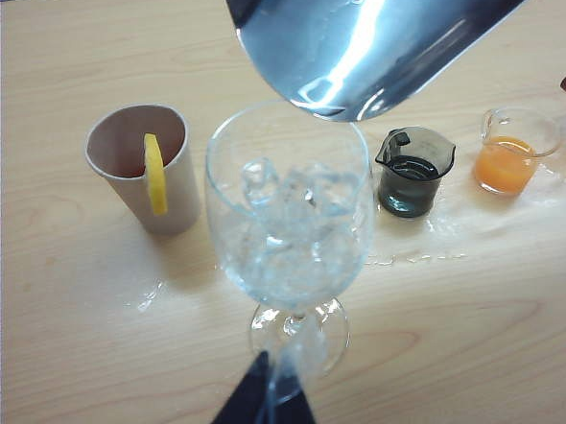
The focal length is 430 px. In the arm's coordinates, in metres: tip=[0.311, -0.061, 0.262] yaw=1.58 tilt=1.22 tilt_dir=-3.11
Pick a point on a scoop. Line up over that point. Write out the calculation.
Scoop: at (346, 37)
Where the gripper would land: below the picture
Gap right in the picture ≈ 0.020 m
Gap up in the picture ≈ 0.123 m
Picture right, in the arm's axes = (cos(yaw), sin(yaw)) = (cos(1.58), sin(1.58)) = (-0.009, 1.000)
Picture up, in the arm's axes = (-sin(yaw), cos(yaw)) = (-1.000, -0.009)
Move = gap right · picture right + gap up · picture up = 0.020 · (-0.009, 1.000) + 0.123 · (-1.000, -0.009) = (-0.123, 0.019) m
Target = tip + move = (0.311, -0.061) + (-0.123, 0.019) = (0.188, -0.042) m
Length of the move = √((-0.123)² + 0.019²) = 0.124 m
Lined up already (within 0.02 m)? 0.124 ≥ 0.02, so no
